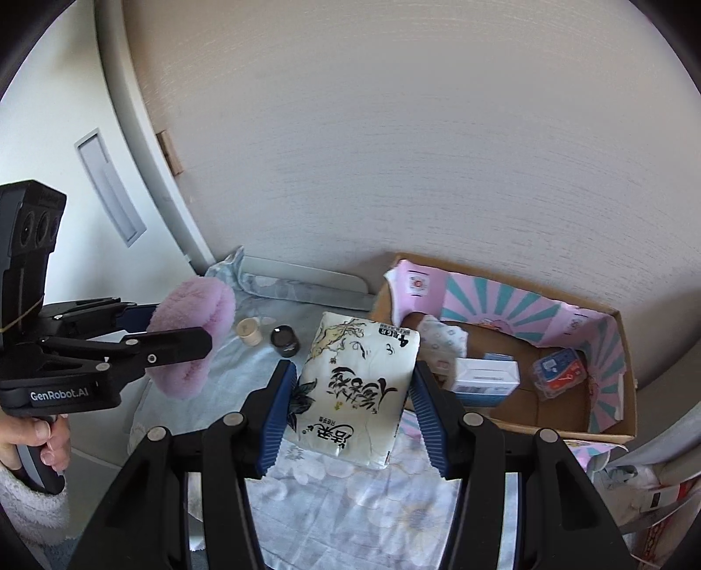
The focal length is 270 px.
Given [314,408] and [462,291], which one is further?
[462,291]

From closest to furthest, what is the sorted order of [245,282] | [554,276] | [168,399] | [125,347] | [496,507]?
1. [496,507]
2. [125,347]
3. [554,276]
4. [168,399]
5. [245,282]

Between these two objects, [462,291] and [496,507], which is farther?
[462,291]

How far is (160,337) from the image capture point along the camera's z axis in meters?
0.109

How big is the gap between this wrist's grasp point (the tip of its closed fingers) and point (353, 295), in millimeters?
243

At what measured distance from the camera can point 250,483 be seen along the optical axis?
220mm

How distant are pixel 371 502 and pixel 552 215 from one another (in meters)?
0.315

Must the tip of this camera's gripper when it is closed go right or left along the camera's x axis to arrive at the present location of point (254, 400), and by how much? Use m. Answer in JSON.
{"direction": "left", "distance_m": 0.033}

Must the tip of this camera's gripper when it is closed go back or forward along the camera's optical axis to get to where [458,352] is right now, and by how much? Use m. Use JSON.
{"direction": "forward", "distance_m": 0.127}

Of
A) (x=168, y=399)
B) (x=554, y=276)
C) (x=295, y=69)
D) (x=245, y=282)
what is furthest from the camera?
(x=245, y=282)

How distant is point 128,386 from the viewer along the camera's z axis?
0.981 ft

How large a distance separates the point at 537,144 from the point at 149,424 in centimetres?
53.3

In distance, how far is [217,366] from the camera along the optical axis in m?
0.322

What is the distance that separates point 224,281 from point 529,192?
0.443 metres

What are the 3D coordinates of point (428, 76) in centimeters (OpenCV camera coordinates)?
(5.8, -16.9, 14.8)

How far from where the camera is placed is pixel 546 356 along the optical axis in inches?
10.43

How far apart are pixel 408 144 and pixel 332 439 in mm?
222

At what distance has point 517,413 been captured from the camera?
0.773 ft

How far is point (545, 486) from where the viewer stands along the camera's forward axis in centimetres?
4.1

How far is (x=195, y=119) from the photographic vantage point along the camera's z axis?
0.793ft

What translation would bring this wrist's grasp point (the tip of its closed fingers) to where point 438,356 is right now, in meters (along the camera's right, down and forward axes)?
(0.088, 0.023, 0.133)

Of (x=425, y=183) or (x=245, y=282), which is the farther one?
(x=245, y=282)

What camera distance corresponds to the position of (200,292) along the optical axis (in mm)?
135

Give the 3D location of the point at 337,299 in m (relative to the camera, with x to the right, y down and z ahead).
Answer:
(-0.020, 0.002, 0.369)

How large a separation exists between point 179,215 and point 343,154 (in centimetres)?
30.3

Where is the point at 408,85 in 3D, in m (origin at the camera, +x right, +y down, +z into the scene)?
(0.045, -0.167, 0.159)

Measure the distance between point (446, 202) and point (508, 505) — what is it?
1.007ft
